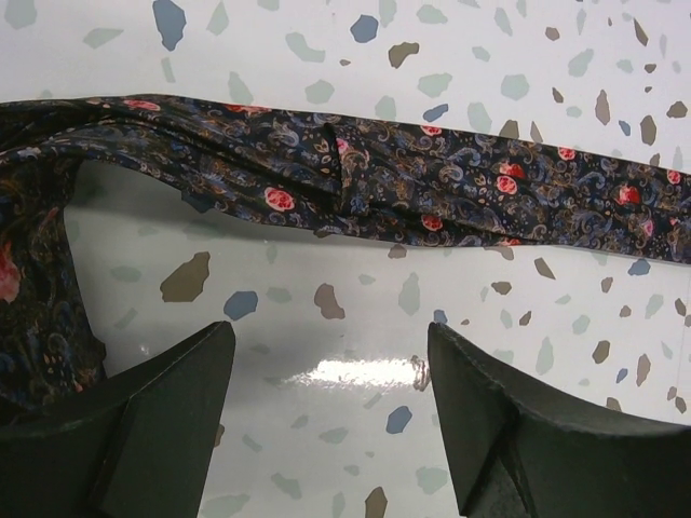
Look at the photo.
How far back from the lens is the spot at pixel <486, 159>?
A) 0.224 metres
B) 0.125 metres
A

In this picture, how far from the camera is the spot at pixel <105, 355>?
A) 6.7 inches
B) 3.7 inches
A

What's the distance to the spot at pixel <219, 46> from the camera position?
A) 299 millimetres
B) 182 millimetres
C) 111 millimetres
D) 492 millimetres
B

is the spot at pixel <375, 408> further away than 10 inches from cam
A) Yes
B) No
B

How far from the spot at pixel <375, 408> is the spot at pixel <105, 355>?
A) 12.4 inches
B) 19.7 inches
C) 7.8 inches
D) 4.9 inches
D

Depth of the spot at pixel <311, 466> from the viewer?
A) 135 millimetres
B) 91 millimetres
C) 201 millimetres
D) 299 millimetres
C

